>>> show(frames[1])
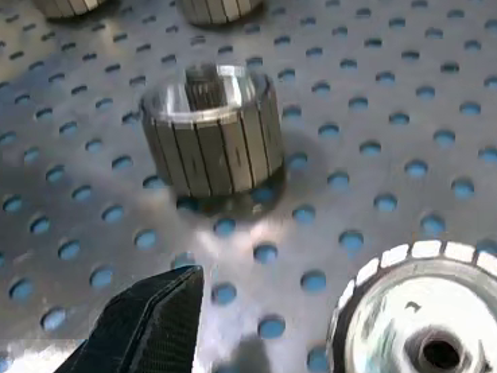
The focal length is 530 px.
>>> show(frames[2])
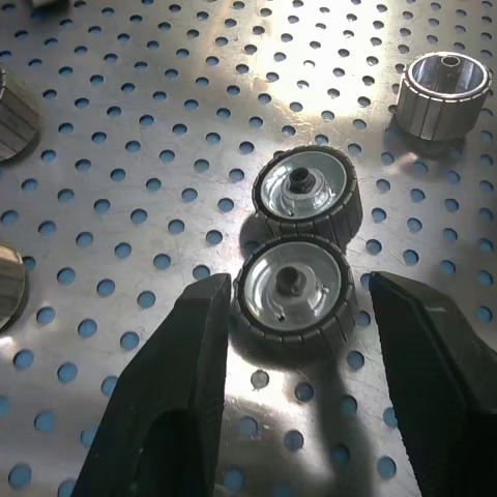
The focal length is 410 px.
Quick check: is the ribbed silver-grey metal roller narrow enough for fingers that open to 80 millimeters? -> Yes.
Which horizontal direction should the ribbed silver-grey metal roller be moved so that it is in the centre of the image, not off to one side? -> Left.
